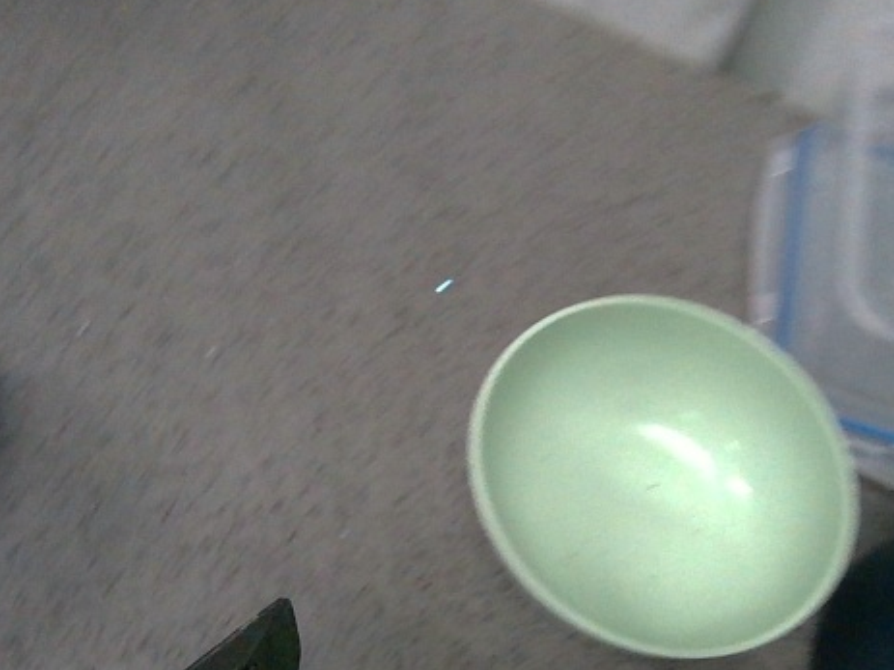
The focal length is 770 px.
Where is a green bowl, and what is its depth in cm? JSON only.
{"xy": [665, 481], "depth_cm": 32.1}
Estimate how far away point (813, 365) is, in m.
0.332
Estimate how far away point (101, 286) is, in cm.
32.5
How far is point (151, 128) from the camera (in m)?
0.374
